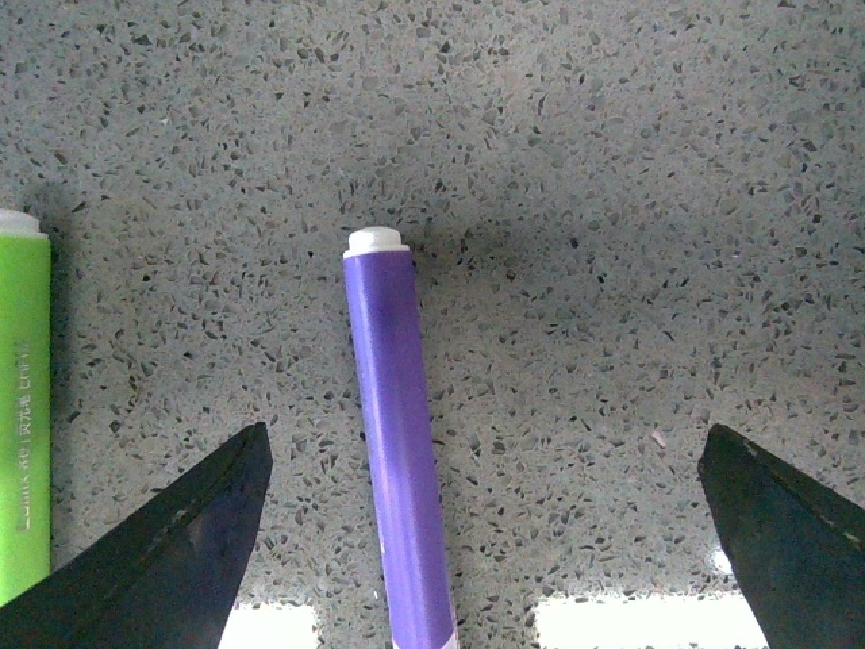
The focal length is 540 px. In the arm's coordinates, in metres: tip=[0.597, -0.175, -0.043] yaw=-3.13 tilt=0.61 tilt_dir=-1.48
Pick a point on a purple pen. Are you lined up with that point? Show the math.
Purple pen: at (376, 262)
Where the gripper would land, going straight down: (472, 428)
Gap right in the image ≈ -0.023 m
Gap up in the image ≈ 0.037 m
Image right, in the arm's axes = (cos(yaw), sin(yaw)) = (cos(-3.13), sin(-3.13)) = (-1.000, -0.012)
Image up, in the arm's axes = (-sin(yaw), cos(yaw)) = (0.012, -1.000)
Move = gap right * image right + gap up * image up = -0.023 * (-1.000, -0.012) + 0.037 * (0.012, -1.000) = (0.023, -0.037) m
Target = tip + move = (0.597, -0.175) + (0.023, -0.037) = (0.620, -0.212) m
Length of the move = sqrt(0.023^2 + (-0.037)^2) = 0.044 m
Lined up (within 0.02 m)? 0.044 >= 0.02, so no
